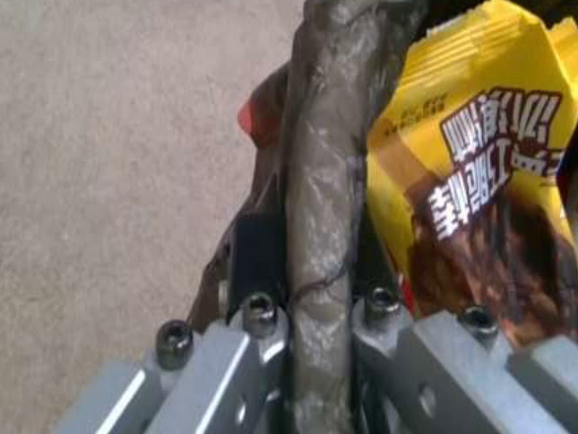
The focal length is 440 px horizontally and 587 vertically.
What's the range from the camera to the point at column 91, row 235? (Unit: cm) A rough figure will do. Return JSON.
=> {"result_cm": 50}
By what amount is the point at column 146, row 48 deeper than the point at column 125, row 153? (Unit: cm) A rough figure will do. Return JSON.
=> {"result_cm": 12}
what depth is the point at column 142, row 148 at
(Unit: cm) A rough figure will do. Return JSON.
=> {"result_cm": 58}
